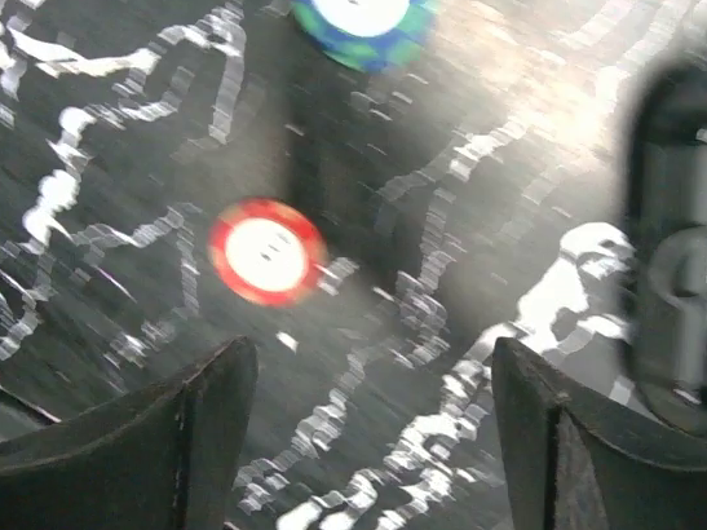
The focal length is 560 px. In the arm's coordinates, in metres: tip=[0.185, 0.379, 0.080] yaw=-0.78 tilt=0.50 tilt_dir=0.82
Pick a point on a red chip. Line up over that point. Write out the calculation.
Red chip: pixel (268, 248)
Where the gripper would land: (379, 266)
Offset right in the image ≈ -0.040 m
Offset up in the image ≈ 0.008 m
Image right, in the arm's axes = (cos(yaw), sin(yaw)) = (cos(-0.78), sin(-0.78)) = (0.711, -0.703)
Image up, in the arm's axes = (-sin(yaw), cos(yaw)) = (0.703, 0.711)
Move = offset right × image right + offset up × image up = -0.040 × (0.711, -0.703) + 0.008 × (0.703, 0.711) = (-0.023, 0.034) m
Goal = tip + move = (0.185, 0.379) + (-0.023, 0.034) = (0.162, 0.413) m
Distance to move = √((-0.023)² + 0.034²) = 0.041 m
Lined up before moving (within 0.02 m)? 0.041 ≥ 0.02, so no
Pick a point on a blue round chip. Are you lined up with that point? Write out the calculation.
Blue round chip: pixel (363, 12)
Where the gripper would land: (379, 266)
Offset right in the image ≈ -0.003 m
Offset up in the image ≈ 0.086 m
Image right, in the arm's axes = (cos(yaw), sin(yaw)) = (cos(-0.78), sin(-0.78)) = (0.711, -0.703)
Image up, in the arm's axes = (-sin(yaw), cos(yaw)) = (0.703, 0.711)
Move = offset right × image right + offset up × image up = -0.003 × (0.711, -0.703) + 0.086 × (0.703, 0.711) = (0.058, 0.063) m
Goal = tip + move = (0.185, 0.379) + (0.058, 0.063) = (0.243, 0.442) m
Distance to move = √(0.058² + 0.063²) = 0.086 m
Lined up (within 0.02 m)? 0.086 ≥ 0.02, so no
